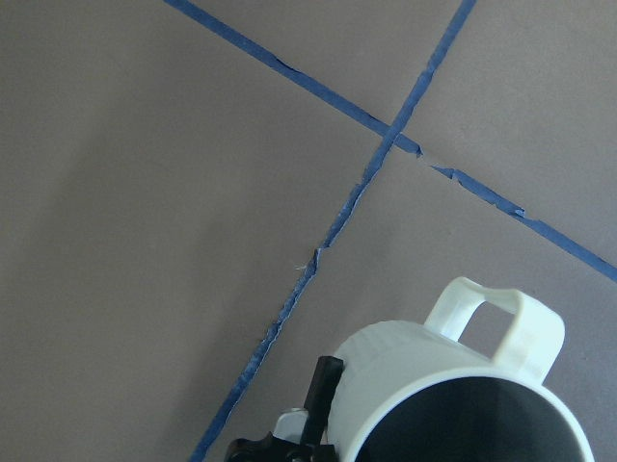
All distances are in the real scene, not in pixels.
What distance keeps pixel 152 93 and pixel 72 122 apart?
63 millimetres

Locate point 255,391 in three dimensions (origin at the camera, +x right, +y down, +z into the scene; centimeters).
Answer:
(-4.1, 12.2, 34.8)

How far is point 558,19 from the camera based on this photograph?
362 millimetres

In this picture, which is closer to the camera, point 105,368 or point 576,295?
point 105,368

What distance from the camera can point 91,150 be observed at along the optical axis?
1.106ft

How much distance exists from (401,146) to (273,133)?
0.101 m

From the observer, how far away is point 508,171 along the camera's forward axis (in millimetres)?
360

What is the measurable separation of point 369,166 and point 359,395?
0.215m

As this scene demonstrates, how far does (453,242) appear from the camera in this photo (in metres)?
0.358

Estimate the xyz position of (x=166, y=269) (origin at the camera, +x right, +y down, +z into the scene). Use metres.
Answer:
(-0.109, 0.027, 0.342)

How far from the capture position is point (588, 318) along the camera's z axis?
366 millimetres

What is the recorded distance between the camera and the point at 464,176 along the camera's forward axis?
358mm

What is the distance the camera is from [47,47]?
33.4 centimetres

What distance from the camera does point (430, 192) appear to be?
1.168 ft

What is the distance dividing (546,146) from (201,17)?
11.42 inches

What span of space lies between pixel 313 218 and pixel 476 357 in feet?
0.626

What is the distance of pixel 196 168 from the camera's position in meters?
0.343

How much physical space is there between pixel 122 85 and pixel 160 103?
0.031 meters

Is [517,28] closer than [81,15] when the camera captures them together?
No

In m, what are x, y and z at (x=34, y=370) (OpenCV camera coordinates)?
(-0.206, 0.103, 0.336)
